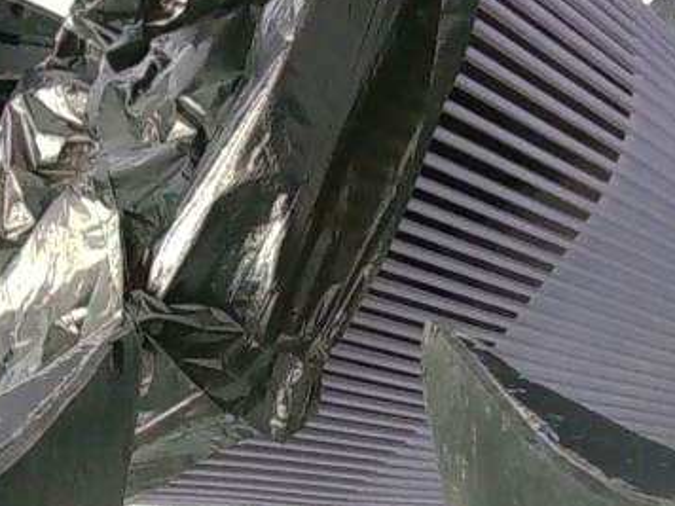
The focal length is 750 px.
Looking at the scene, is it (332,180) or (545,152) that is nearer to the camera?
(332,180)

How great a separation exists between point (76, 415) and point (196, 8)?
0.180m

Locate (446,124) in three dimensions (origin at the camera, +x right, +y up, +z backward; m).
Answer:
(0.024, 0.029, -0.165)

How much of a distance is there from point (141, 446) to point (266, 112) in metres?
0.082

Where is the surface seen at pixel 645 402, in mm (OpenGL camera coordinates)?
(106, -52, -263)

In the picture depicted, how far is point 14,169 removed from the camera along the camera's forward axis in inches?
13.23

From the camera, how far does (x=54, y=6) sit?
0.841m

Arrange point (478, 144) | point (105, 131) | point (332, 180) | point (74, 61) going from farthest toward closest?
point (74, 61) > point (105, 131) > point (478, 144) > point (332, 180)

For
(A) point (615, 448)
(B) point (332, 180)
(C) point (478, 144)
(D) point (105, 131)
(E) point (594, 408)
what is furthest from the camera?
(E) point (594, 408)

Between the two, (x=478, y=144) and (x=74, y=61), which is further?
(x=74, y=61)

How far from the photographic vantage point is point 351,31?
137 millimetres

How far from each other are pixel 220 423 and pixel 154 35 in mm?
166

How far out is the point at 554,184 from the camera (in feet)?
0.611

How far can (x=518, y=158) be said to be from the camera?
18.0cm

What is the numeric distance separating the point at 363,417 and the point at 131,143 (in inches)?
3.94

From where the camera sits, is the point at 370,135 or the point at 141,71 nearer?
the point at 370,135

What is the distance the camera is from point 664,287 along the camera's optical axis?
228 mm

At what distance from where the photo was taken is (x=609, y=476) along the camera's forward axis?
0.238ft

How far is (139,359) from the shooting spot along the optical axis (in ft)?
0.460

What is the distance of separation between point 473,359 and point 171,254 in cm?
6.6

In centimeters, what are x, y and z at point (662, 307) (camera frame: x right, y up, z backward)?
(10.0, -1.7, -23.4)

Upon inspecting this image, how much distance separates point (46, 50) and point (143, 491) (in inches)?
10.42

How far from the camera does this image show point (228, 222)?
144 millimetres
